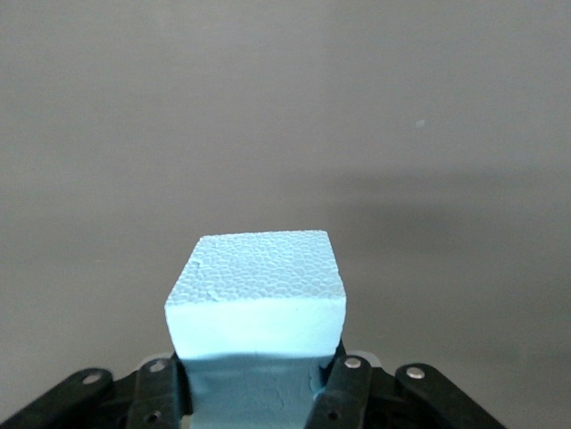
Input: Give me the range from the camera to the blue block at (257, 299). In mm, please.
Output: approx. 107 millimetres
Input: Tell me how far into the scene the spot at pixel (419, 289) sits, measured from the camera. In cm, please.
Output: approx. 57.2 centimetres
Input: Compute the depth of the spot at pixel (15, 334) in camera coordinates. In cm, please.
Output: approx. 64.1 centimetres
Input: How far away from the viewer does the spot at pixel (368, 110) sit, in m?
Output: approx. 0.474 metres
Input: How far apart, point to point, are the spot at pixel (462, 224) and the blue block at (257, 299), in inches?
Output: approx. 19.9 inches
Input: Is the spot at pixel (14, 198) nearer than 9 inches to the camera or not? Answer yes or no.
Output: no
